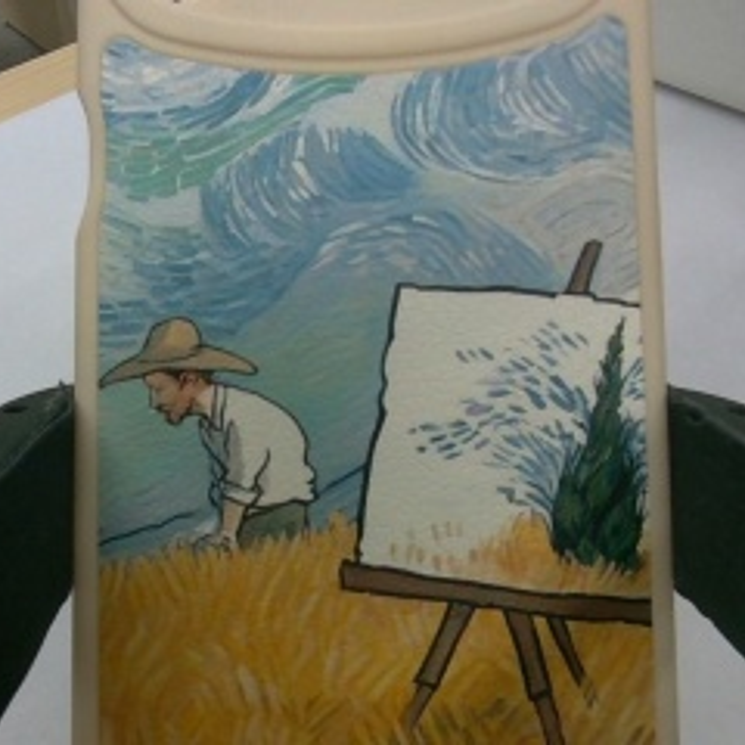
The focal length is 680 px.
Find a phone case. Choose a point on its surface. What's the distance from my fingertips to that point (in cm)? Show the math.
Where the fingertips would meet: pixel (367, 417), depth ≈ 11.4 cm
Phone case: pixel (364, 308), depth ≈ 8.2 cm
Forward = object depth - fingertip depth = 8.2 - 11.4 = -3.2 cm
Right of the fingertips ≈ -0.3 cm
Down from the fingertips ≈ -1.5 cm
Straight-line distance = √(forward² + right² + down²) = √((-3.2)² + (-0.3)² + (-1.5)²) = 3.5 cm
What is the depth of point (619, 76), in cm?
8.4
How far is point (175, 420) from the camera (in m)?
0.081
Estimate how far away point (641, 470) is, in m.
0.081
